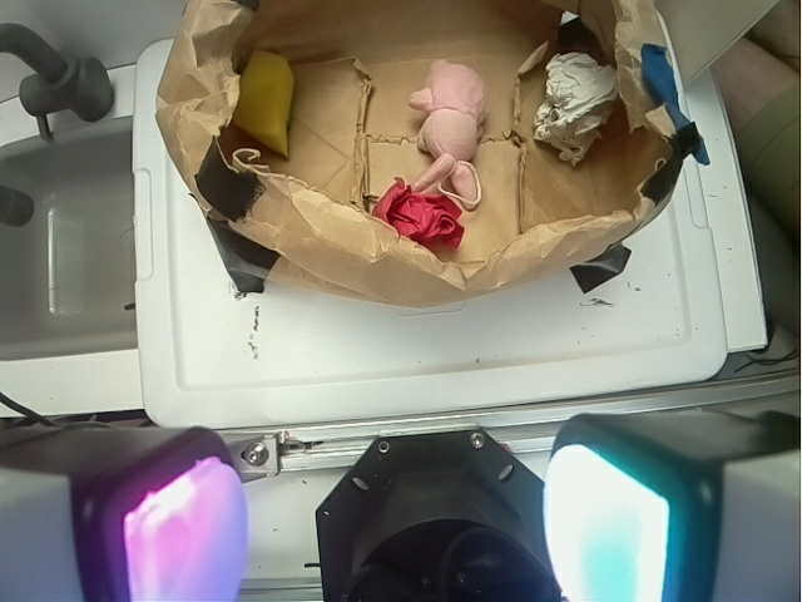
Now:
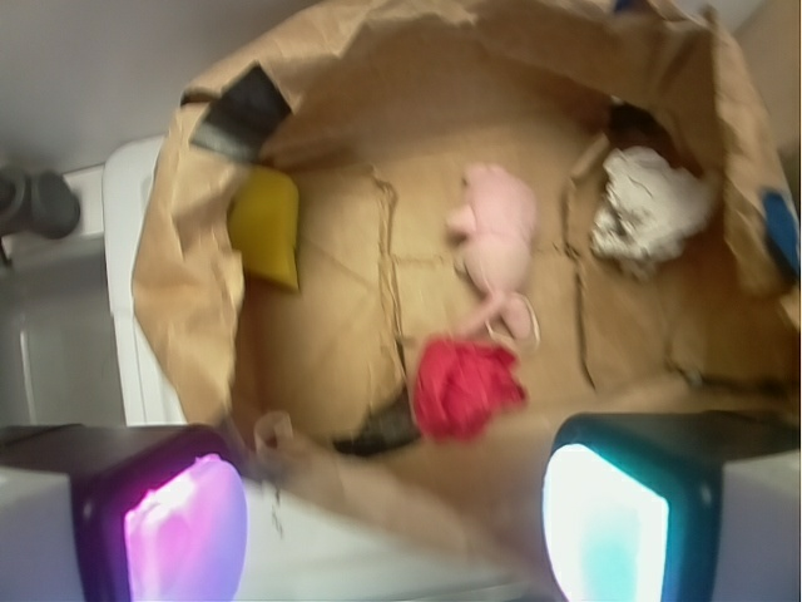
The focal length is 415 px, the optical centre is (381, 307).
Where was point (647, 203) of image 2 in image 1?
[574, 89]
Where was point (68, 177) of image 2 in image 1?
[107, 70]
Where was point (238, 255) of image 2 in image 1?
[237, 78]
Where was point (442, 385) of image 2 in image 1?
[391, 210]
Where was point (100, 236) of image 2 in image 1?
[130, 115]
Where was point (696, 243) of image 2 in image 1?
[619, 132]
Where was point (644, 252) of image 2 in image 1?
[568, 126]
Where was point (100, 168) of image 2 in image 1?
[133, 65]
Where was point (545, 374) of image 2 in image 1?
[488, 237]
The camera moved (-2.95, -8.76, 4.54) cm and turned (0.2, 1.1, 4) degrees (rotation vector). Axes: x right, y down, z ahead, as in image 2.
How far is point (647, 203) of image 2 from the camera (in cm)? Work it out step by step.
In image 1: (574, 89)
Lens distortion: too large to triangulate
Estimated depth ~ 19.8 cm
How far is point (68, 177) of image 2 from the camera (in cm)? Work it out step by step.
In image 1: (107, 70)
Lens distortion: too large to triangulate
Estimated depth ~ 26.6 cm
